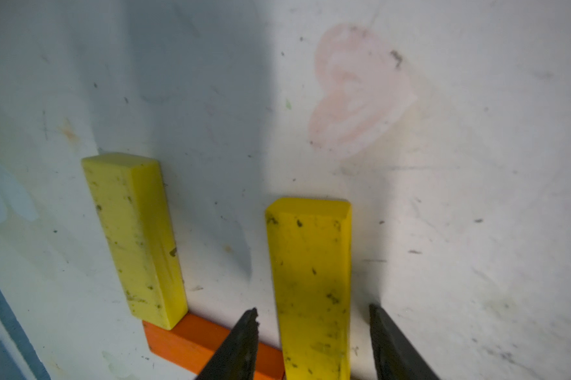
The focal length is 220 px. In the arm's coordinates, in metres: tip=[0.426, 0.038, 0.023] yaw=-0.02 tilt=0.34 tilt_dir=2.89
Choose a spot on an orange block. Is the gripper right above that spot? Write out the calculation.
Orange block: pixel (188, 344)
Spot straight below the gripper: (310, 317)
Gap right in the image ≈ -0.067 m
Gap up in the image ≈ -0.034 m
Image right, in the arm's axes = (cos(yaw), sin(yaw)) = (cos(-0.02), sin(-0.02)) = (1.000, -0.020)
Image up, in the arm's axes = (-sin(yaw), cos(yaw)) = (0.020, 1.000)
Move = gap right × image right + gap up × image up = -0.067 × (1.000, -0.020) + (-0.034) × (0.020, 1.000) = (-0.068, -0.033) m
New position = tip + move = (0.426, 0.038) + (-0.068, -0.033) = (0.358, 0.005) m
Distance to move = √((-0.068)² + (-0.033)²) = 0.076 m
Lined up (within 0.02 m)? 0.076 ≥ 0.02, so no
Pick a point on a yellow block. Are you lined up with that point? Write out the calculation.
Yellow block: pixel (123, 178)
Spot straight below the gripper: (310, 317)
Gap right in the image ≈ -0.080 m
Gap up in the image ≈ 0.053 m
Image right, in the arm's axes = (cos(yaw), sin(yaw)) = (cos(-0.02), sin(-0.02)) = (1.000, -0.020)
Image up, in the arm's axes = (-sin(yaw), cos(yaw)) = (0.020, 1.000)
Move = gap right × image right + gap up × image up = -0.080 × (1.000, -0.020) + 0.053 × (0.020, 1.000) = (-0.079, 0.055) m
New position = tip + move = (0.426, 0.038) + (-0.079, 0.055) = (0.347, 0.093) m
Distance to move = √((-0.079)² + 0.055²) = 0.096 m
Lined up (within 0.02 m)? 0.096 ≥ 0.02, so no
